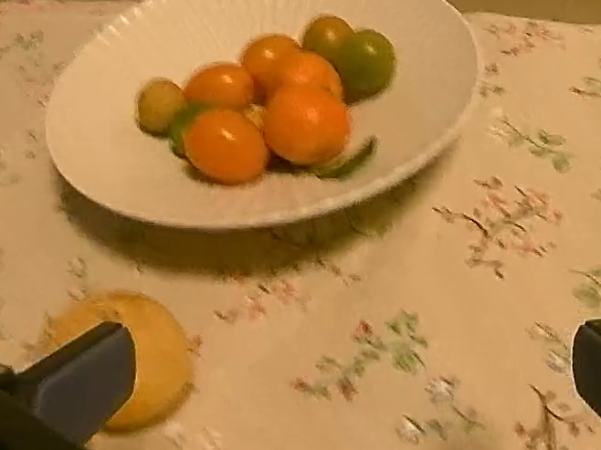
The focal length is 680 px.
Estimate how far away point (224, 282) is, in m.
0.280
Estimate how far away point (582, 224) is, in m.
0.282
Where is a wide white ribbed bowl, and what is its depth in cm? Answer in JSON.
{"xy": [199, 22], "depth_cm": 38.2}
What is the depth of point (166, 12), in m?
0.379
